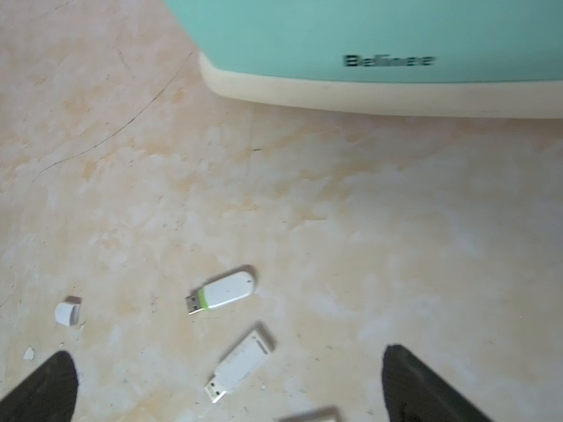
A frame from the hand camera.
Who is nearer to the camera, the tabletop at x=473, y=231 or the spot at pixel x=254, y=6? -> I'd say the spot at pixel x=254, y=6.
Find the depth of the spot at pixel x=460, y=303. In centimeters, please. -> Looks like 20.8 centimeters.
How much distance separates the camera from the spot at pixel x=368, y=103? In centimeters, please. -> About 21.3 centimeters from the camera.
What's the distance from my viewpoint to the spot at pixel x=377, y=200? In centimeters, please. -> That's 22.5 centimeters.
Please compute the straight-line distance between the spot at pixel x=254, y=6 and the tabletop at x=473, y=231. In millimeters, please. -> roughly 173 millimeters
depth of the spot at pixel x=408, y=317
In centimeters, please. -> Maybe 21.2 centimeters.
